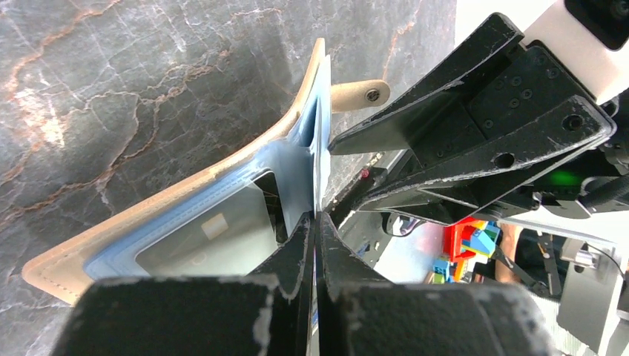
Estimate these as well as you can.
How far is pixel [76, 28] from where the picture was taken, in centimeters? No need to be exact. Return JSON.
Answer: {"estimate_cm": 11}
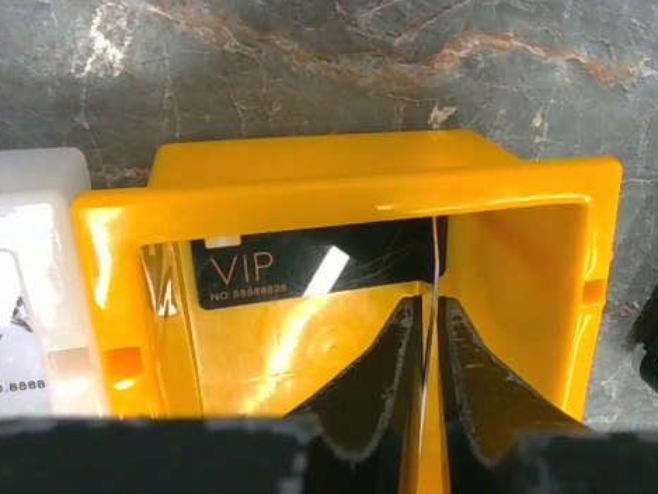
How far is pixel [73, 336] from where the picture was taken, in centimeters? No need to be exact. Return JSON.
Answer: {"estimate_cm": 13}
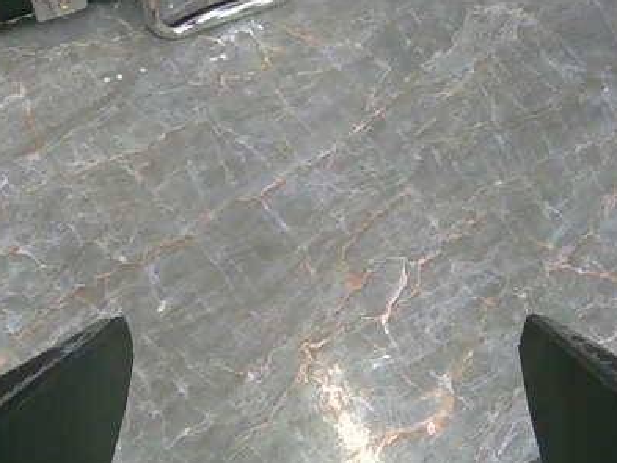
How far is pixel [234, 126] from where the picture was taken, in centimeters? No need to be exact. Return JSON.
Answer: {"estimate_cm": 39}
